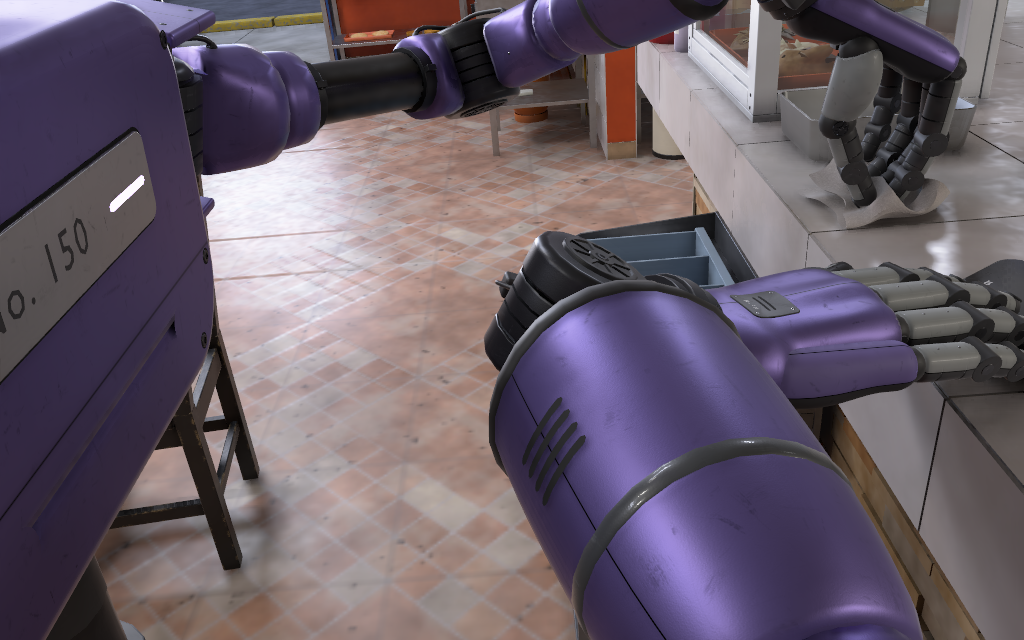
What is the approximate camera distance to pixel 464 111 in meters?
1.18

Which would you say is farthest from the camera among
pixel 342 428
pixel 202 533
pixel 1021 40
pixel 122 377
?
pixel 342 428

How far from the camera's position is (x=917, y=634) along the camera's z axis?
0.30m

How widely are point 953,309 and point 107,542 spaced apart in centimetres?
213.5

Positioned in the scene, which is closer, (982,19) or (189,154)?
(189,154)

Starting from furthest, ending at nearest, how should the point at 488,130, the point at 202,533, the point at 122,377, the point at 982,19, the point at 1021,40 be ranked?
the point at 488,130
the point at 202,533
the point at 1021,40
the point at 982,19
the point at 122,377

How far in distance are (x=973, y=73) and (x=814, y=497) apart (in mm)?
1228

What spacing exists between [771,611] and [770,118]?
1164 mm

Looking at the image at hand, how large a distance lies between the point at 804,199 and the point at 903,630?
2.686 ft

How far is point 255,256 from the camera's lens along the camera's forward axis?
372.9 cm

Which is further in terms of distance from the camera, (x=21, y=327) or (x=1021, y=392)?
(x=1021, y=392)

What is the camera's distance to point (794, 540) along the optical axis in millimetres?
297

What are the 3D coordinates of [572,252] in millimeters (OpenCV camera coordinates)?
(35, -40, 496)

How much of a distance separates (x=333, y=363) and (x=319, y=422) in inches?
13.48

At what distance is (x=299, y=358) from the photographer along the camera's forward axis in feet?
9.56

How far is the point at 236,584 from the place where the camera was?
6.577 feet

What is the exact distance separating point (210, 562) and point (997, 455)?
189.8 cm

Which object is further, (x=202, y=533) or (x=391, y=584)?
(x=202, y=533)

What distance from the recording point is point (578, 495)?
35.3 cm

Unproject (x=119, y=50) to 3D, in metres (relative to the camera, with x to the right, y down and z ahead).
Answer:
(-0.280, -0.192, 0.603)

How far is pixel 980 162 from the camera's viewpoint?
3.611 ft

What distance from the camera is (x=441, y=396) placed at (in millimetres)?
2638

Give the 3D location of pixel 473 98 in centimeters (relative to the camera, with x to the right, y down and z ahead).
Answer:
(-5.3, -30.2, 115.5)
